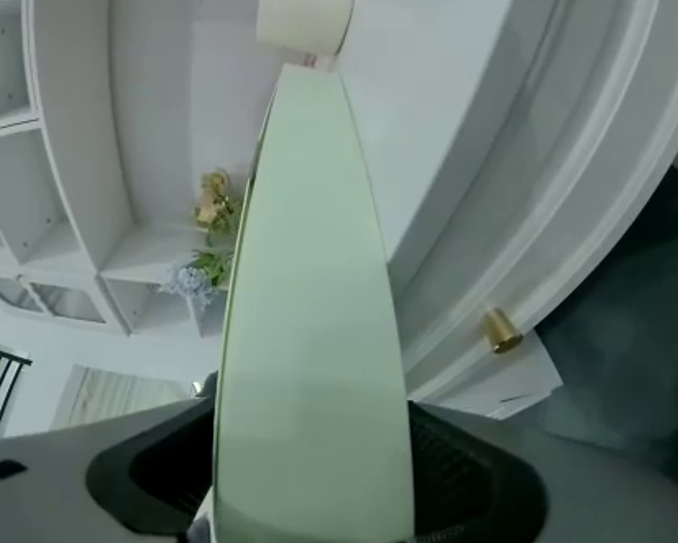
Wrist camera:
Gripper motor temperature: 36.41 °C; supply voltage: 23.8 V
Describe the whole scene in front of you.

A long pale green object fills the middle of the view, held between dark gripper fingers. To the left are white shelves with some flowers, and to the right is a white panel with a metallic knob. A cream-coloured rounded object is partly visible at the top.

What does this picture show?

A gripper is holding a long, flat, pale green object in front of white shelves and a white drawer or cabinet front.

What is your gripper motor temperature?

My gripper motor temperature is 36.41 °C.

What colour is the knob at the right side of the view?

The knob is gold.

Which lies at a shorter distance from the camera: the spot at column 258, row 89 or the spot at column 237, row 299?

The spot at column 237, row 299

